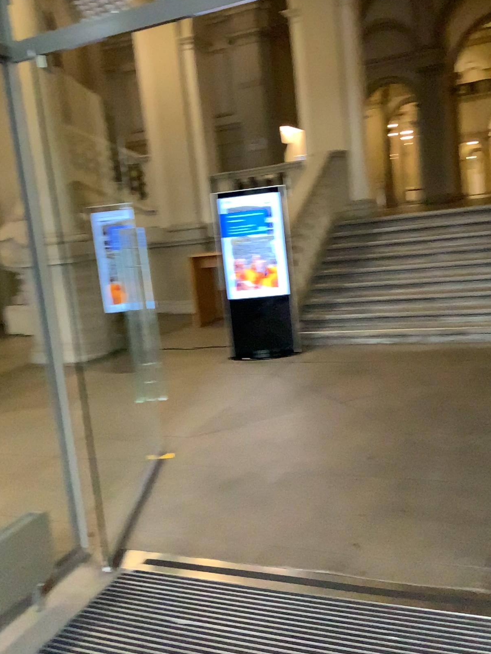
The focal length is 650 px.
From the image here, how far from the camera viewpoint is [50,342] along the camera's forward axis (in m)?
2.94

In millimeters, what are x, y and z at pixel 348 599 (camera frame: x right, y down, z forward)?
(395, 1055, 2553)

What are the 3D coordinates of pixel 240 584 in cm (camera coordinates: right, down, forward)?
(-2, 107, 273)

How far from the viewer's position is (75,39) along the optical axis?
105 inches

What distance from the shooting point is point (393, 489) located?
3466 mm

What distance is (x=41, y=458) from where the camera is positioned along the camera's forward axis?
4.48 m

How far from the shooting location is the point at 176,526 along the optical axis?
3.31 metres

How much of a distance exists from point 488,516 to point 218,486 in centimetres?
145

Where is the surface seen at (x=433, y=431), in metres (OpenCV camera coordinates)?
(1.21, 0.67, 4.23)

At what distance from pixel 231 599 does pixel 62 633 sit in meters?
0.66

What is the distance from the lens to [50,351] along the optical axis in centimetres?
294

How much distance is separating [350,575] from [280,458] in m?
1.40

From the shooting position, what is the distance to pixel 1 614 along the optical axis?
8.39ft

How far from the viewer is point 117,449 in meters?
4.54

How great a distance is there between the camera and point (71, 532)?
319 cm

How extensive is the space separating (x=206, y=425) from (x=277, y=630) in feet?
8.42

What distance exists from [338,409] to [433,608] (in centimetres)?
248
